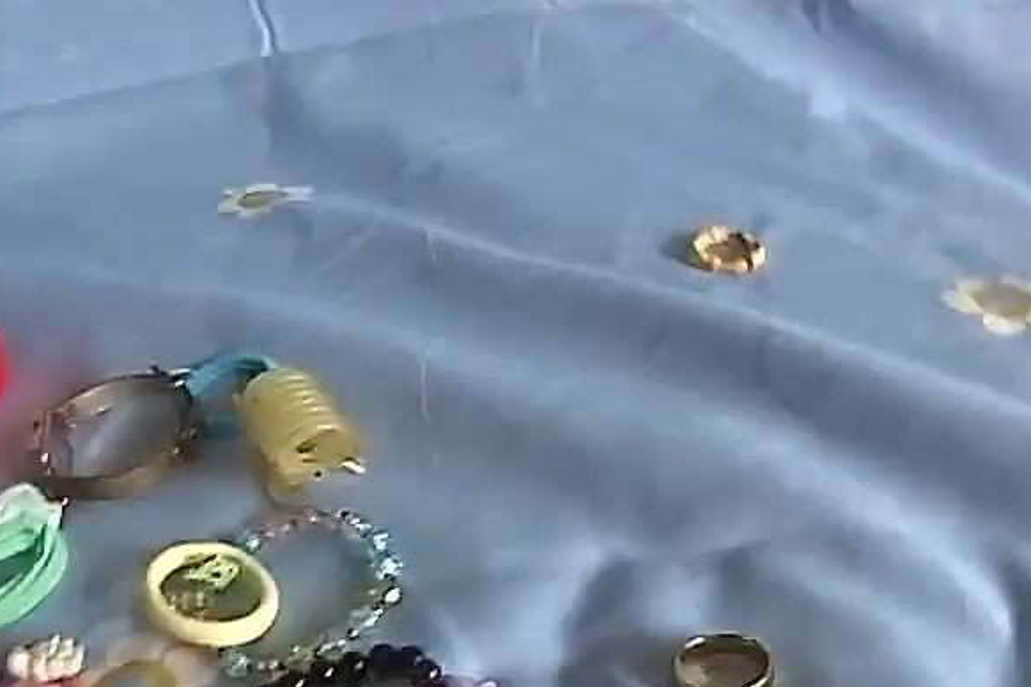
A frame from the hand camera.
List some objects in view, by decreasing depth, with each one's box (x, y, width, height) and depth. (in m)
1. gold ring: [684, 223, 83, 53], 0.408 m
2. metal bangle: [32, 370, 170, 129], 0.362 m

